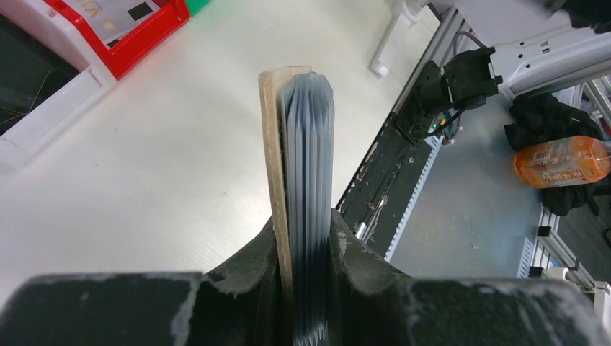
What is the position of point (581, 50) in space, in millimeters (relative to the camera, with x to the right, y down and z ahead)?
(367, -167, 418)

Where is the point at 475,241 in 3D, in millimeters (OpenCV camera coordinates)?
(333, 137, 624)

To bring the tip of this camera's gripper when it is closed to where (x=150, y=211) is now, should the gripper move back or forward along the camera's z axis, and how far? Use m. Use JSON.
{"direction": "forward", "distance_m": 0.194}

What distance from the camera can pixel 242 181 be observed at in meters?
0.402

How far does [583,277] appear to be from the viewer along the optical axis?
2.609ft

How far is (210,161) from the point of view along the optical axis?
0.385 meters

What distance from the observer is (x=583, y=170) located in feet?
2.099

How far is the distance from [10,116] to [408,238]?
533mm

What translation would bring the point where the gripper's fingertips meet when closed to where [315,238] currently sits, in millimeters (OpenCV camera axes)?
(3, 2, -52)

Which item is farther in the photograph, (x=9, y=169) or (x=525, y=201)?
(x=525, y=201)

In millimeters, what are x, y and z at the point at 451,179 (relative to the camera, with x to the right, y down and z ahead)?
(280, 12, 617)

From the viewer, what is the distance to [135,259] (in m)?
0.329

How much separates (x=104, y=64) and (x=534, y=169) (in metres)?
0.833

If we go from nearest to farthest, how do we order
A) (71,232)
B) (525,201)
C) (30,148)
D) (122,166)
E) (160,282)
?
1. (160,282)
2. (30,148)
3. (71,232)
4. (122,166)
5. (525,201)

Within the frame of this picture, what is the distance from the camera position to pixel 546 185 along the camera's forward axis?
72.3cm

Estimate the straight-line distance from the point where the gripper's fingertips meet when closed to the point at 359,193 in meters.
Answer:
0.355

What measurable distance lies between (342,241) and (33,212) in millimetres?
336

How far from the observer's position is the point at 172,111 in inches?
14.62

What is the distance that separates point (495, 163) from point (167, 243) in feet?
2.277

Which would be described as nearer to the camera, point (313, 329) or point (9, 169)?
point (313, 329)

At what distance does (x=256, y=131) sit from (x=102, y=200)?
19.6 centimetres

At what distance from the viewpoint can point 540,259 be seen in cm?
74.0

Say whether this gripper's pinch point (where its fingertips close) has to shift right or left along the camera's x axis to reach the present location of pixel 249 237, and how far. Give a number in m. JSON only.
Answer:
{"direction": "left", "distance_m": 0.075}

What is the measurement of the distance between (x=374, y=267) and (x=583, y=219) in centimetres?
378.0

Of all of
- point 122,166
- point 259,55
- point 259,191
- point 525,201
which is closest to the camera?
point 122,166

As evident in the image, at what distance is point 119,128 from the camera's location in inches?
13.42

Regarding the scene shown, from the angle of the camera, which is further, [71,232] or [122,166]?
[122,166]
